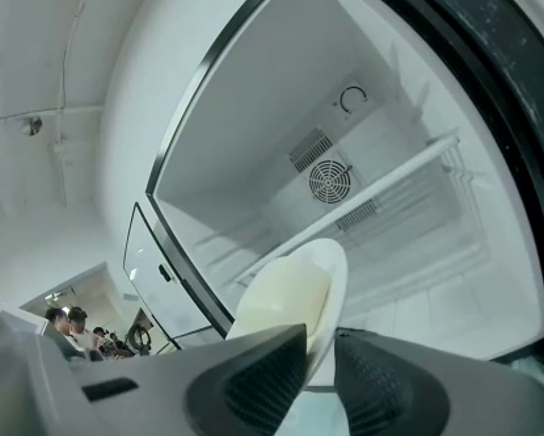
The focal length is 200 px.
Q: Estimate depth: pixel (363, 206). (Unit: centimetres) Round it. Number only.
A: 33
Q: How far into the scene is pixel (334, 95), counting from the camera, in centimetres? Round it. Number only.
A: 30
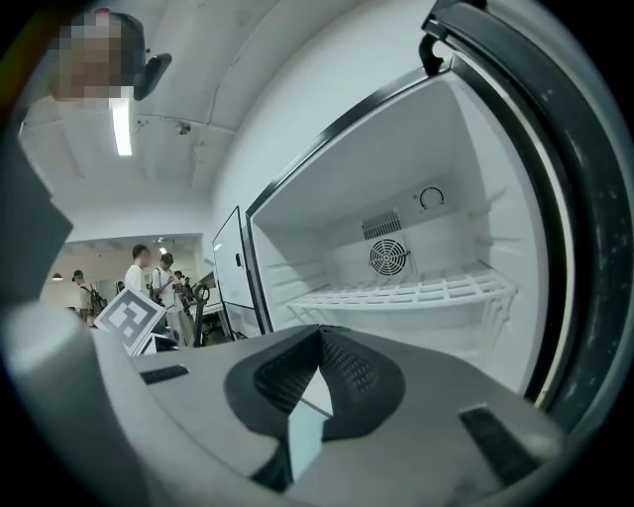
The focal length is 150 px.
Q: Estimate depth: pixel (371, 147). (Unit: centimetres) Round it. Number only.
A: 15
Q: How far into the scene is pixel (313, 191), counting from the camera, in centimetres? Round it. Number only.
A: 24
